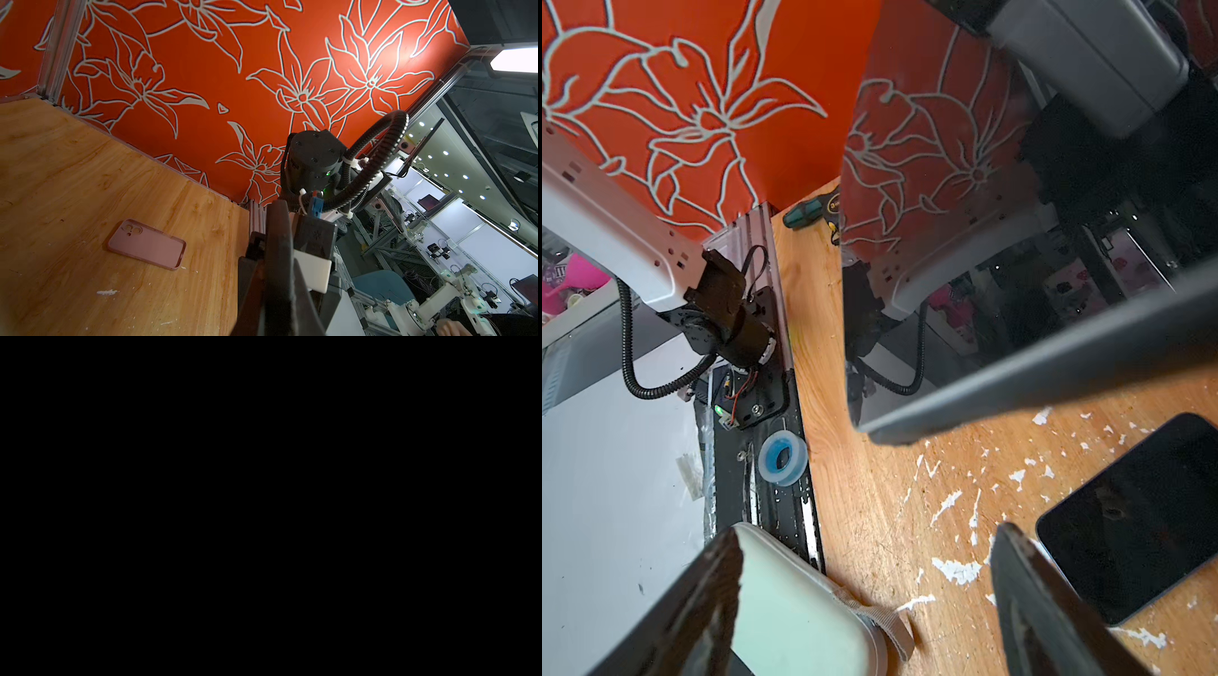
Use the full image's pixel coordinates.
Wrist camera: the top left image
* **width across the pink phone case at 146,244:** 7.4 centimeters
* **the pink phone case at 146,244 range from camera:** 42.6 centimeters
